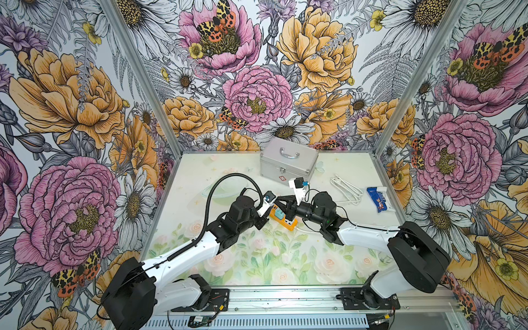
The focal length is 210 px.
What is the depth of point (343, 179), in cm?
108.2
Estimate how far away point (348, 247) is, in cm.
88.5
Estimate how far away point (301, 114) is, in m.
1.081
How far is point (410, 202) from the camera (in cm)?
99.9
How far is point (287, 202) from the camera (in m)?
0.746
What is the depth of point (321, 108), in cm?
105.3
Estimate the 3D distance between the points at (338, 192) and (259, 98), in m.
0.608
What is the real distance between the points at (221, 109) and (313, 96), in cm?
46.2
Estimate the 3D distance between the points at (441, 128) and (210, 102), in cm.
99.9
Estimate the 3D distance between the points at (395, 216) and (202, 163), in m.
1.030
